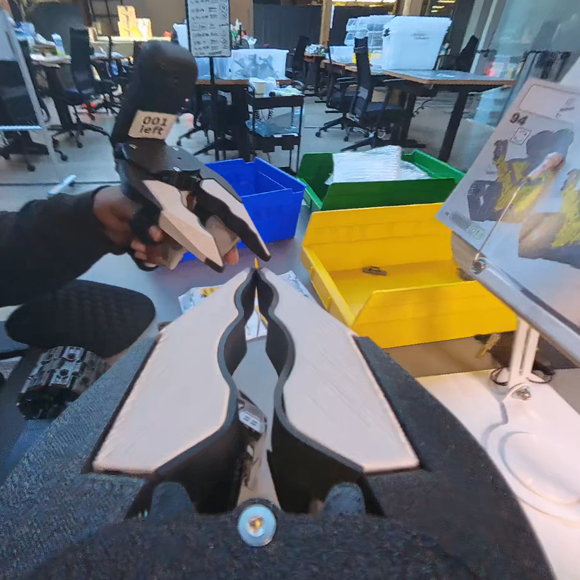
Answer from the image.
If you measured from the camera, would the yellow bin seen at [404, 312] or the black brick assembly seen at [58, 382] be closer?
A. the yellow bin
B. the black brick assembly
B. the black brick assembly
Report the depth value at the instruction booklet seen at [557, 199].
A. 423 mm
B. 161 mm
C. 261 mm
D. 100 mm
C. 261 mm
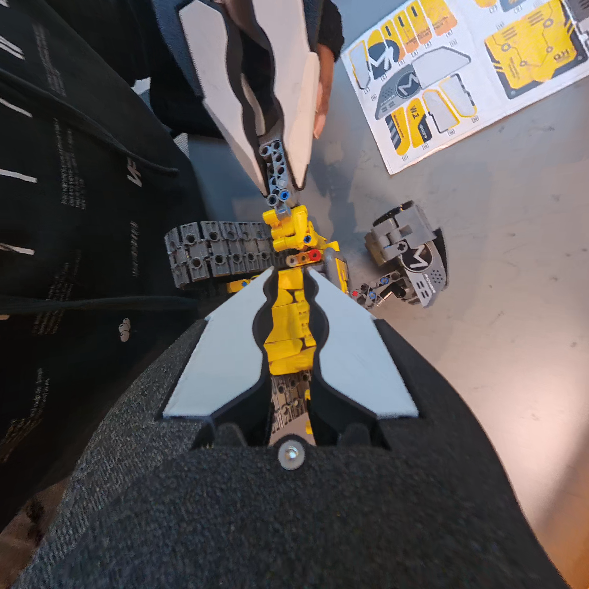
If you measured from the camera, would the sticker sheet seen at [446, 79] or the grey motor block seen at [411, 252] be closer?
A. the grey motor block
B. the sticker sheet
A. the grey motor block
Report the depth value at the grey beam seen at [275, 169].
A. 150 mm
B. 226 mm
A. 150 mm
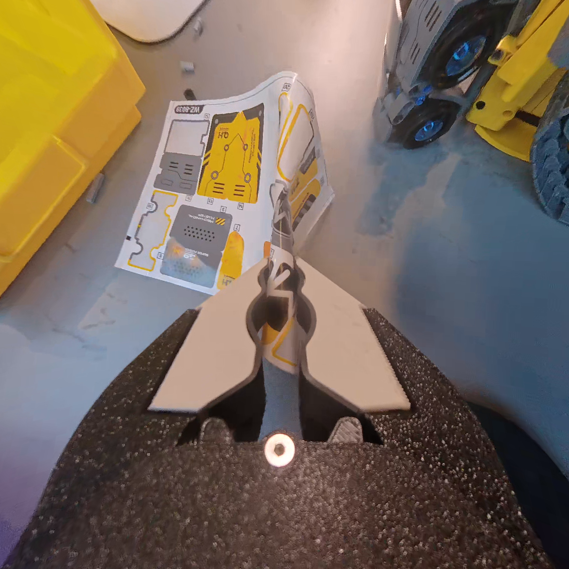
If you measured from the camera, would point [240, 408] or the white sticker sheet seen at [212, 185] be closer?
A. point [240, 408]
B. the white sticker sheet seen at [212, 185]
A. point [240, 408]
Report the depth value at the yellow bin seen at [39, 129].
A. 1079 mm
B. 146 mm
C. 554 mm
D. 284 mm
B. 146 mm
